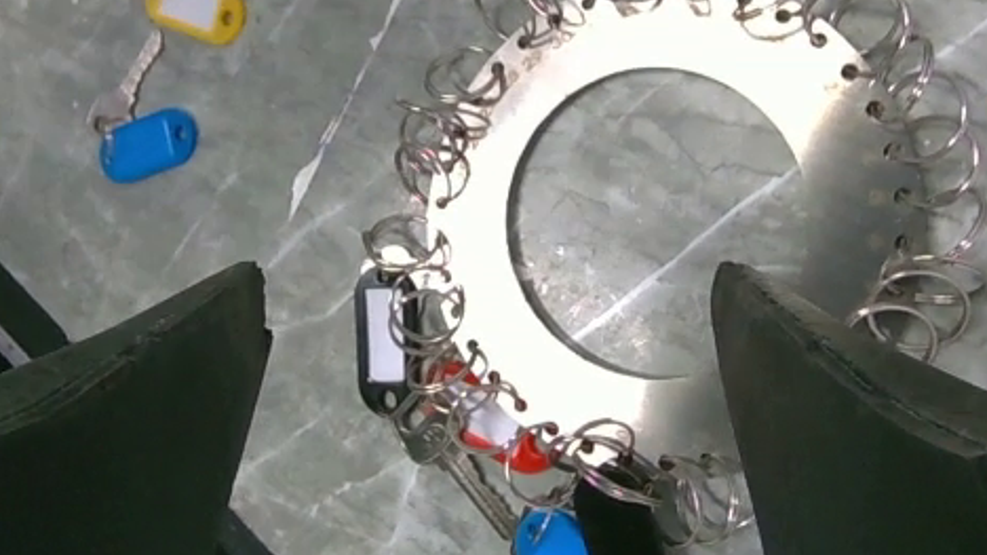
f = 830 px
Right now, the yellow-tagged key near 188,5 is 21.8 cm from the gripper tips.
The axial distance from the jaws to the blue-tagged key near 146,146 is 13.0 cm.
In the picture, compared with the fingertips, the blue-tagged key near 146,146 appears higher.
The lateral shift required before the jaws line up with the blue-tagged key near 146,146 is 13.7 cm left.
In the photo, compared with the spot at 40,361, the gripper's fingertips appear higher.
